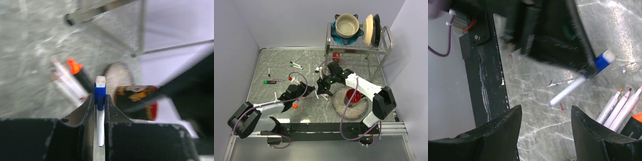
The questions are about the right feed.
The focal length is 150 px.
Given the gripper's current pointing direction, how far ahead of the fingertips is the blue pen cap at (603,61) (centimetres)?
4.4 cm
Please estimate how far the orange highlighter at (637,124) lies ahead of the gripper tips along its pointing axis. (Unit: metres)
0.028 m
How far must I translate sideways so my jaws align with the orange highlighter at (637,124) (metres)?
0.140 m right
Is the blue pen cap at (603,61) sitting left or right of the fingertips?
right
